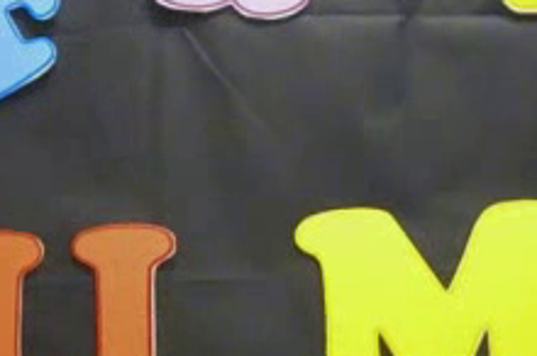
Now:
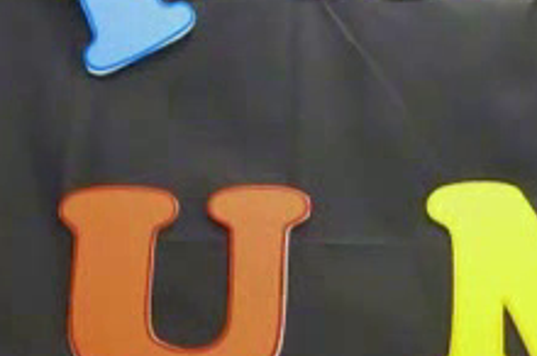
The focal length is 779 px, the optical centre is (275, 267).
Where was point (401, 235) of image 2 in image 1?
[270, 267]
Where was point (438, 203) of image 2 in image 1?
[307, 233]
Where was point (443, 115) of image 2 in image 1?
[309, 142]
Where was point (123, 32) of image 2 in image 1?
out of view
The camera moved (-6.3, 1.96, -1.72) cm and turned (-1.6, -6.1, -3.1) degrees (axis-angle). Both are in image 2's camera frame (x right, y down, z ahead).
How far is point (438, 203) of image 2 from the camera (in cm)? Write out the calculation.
Match in image 1: (307, 233)
Lens distortion: too large to triangulate
Depth ≈ 95.8 cm
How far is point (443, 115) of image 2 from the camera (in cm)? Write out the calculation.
Match in image 1: (309, 142)
Lens distortion: too large to triangulate
Depth ≈ 98.1 cm
